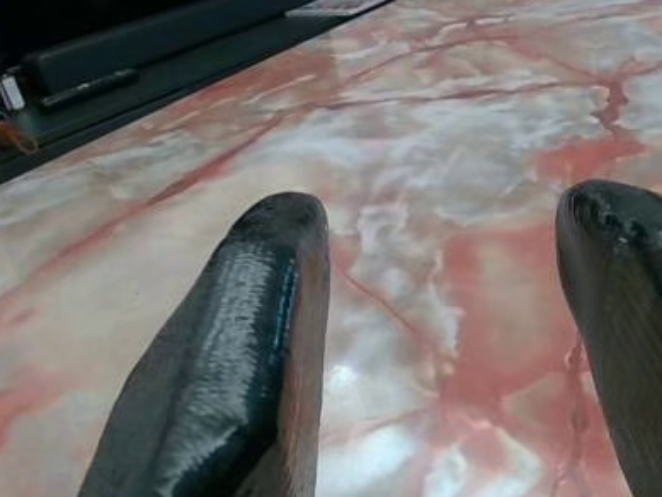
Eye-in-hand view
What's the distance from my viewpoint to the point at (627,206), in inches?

It's about 3.0 in away.

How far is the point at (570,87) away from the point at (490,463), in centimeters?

I get 33.4 cm.

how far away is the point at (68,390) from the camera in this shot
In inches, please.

I'd say 10.5 in.

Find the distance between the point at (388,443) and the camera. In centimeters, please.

20.8 cm.

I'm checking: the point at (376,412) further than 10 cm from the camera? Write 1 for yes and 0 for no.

1

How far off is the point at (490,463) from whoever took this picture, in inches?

Maybe 7.6 in.

